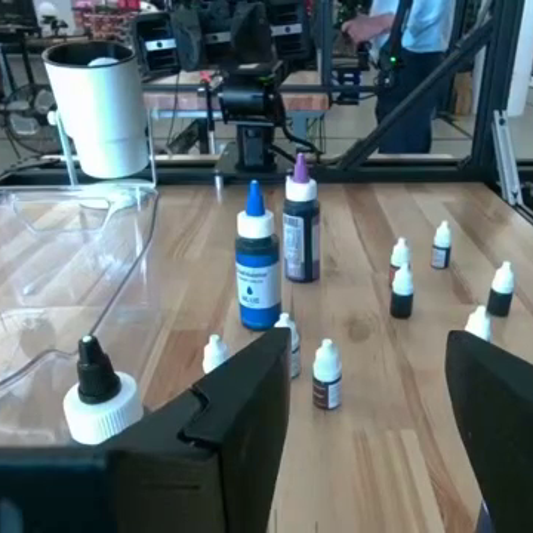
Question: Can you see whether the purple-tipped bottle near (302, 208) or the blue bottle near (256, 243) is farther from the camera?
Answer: The purple-tipped bottle

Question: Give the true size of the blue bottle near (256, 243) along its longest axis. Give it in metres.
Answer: 0.116 metres

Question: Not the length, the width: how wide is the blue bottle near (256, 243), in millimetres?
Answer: 33 millimetres

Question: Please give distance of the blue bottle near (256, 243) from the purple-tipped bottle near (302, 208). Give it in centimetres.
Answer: 8.7 centimetres

